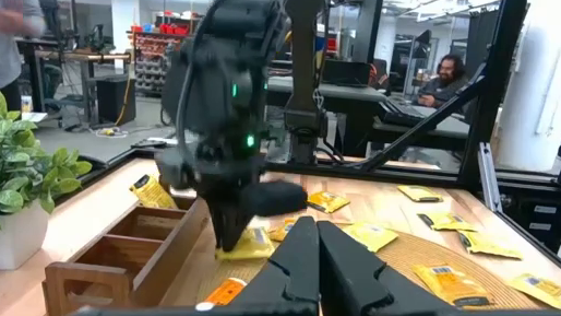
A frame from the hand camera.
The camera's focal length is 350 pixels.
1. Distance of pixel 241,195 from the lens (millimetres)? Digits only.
402
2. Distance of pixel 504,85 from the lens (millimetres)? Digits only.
693
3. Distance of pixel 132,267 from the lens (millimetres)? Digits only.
387
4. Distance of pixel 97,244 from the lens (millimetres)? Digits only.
377
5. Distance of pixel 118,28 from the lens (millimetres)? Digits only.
4394
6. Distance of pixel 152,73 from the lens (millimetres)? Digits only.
4233
